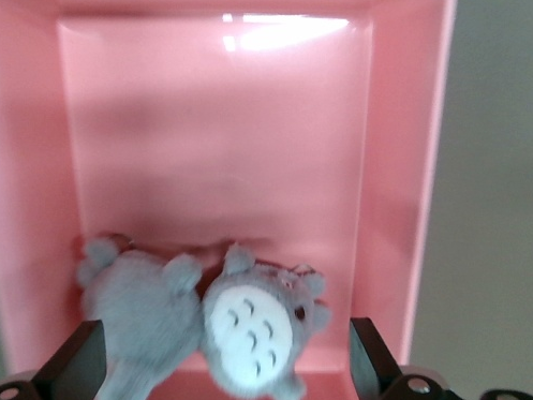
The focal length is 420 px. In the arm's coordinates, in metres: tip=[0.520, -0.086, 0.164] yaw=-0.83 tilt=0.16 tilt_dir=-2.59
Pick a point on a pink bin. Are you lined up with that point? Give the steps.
Pink bin: at (193, 104)
Where the gripper would land: (244, 196)
Offset right in the image ≈ -0.035 m
Offset up in the image ≈ 0.070 m
Image right, in the arm's axes = (cos(yaw), sin(yaw)) = (cos(-0.83), sin(-0.83)) = (0.675, -0.738)
Image up, in the arm's axes = (-sin(yaw), cos(yaw)) = (0.738, 0.675)
Move = offset right × image right + offset up × image up = -0.035 × (0.675, -0.738) + 0.070 × (0.738, 0.675) = (0.028, 0.073) m
Goal = tip + move = (0.520, -0.086) + (0.028, 0.073) = (0.548, -0.013) m
Distance to move = √(0.028² + 0.073²) = 0.078 m
Lined up (within 0.02 m)? 0.078 ≥ 0.02, so no
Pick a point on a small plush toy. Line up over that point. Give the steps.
Small plush toy: at (263, 312)
Where the gripper would land: (244, 196)
Offset right in the image ≈ 0.014 m
Offset up in the image ≈ -0.064 m
Image right, in the arm's axes = (cos(yaw), sin(yaw)) = (cos(-0.83), sin(-0.83)) = (0.675, -0.738)
Image up, in the arm's axes = (-sin(yaw), cos(yaw)) = (0.738, 0.675)
Move = offset right × image right + offset up × image up = 0.014 × (0.675, -0.738) + (-0.064) × (0.738, 0.675) = (-0.038, -0.054) m
Goal = tip + move = (0.520, -0.086) + (-0.038, -0.054) = (0.482, -0.140) m
Distance to move = √((-0.038)² + (-0.054)²) = 0.066 m
Lined up before moving (within 0.02 m)? 0.066 ≥ 0.02, so no
